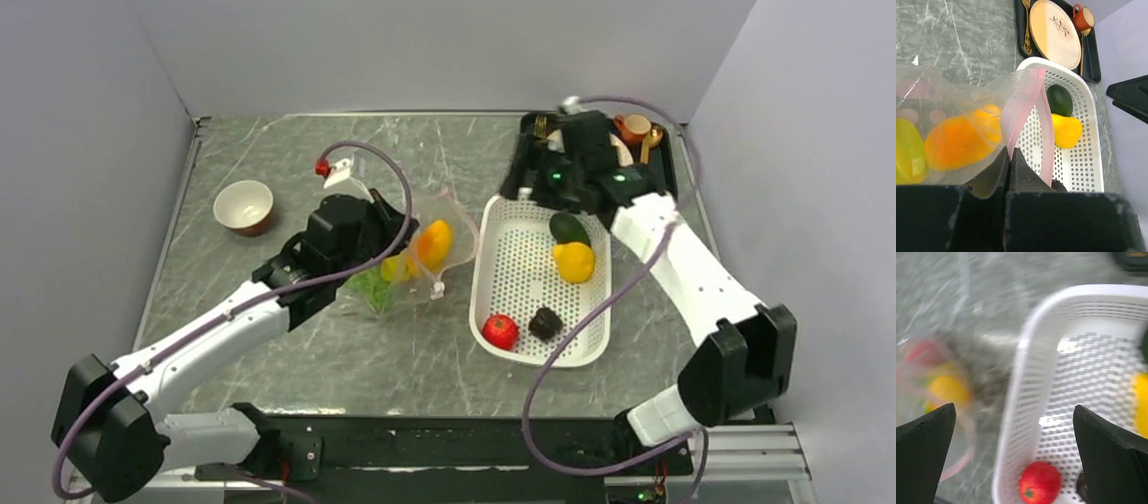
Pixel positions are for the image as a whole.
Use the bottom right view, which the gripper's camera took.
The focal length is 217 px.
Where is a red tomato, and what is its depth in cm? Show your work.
Location: (1039, 484)
Edges: (1022, 475), (1057, 494)
Span in the image = sqrt((1057 - 1022)**2 + (494 - 475)**2) = 40 px
Physical span ~ 6.0 cm
Distance = focal length * physical span / span in the image = 217 * 6.0 / 40 = 32.5 cm
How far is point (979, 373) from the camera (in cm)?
41.0
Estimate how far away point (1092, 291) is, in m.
0.236
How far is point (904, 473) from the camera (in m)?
0.087
